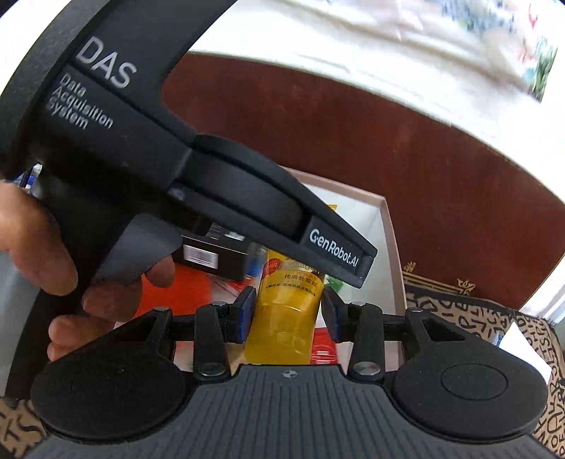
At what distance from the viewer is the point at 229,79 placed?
27.8cm

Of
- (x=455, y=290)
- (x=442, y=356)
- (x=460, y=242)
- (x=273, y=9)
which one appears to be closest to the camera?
(x=442, y=356)

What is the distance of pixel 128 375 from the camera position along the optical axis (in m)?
0.046

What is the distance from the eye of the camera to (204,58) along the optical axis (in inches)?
10.52

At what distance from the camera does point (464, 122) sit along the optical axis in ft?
0.878

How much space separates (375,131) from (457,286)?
298 mm

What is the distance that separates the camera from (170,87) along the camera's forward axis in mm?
293

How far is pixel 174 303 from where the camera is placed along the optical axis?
245 millimetres

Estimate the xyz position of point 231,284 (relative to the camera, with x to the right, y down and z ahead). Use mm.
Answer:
(-63, 63, 282)

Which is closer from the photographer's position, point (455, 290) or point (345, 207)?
point (345, 207)

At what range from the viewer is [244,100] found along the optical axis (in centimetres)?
29.0

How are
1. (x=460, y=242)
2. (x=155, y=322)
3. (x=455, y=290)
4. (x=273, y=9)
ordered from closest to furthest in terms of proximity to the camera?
1. (x=155, y=322)
2. (x=273, y=9)
3. (x=460, y=242)
4. (x=455, y=290)

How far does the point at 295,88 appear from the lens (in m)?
0.272

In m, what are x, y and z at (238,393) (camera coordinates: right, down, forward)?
(-0.010, 0.035, 0.047)

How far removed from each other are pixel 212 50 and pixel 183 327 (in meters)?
0.324

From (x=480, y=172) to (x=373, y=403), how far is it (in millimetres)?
343

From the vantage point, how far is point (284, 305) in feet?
0.372

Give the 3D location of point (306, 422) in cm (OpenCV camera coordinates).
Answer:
(0.4, 3.6, 3.9)

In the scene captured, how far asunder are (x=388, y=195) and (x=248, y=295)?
0.858ft

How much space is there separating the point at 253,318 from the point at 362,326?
0.053m

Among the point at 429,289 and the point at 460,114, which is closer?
the point at 460,114

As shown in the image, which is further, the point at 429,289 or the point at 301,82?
the point at 429,289

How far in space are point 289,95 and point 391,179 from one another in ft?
0.531
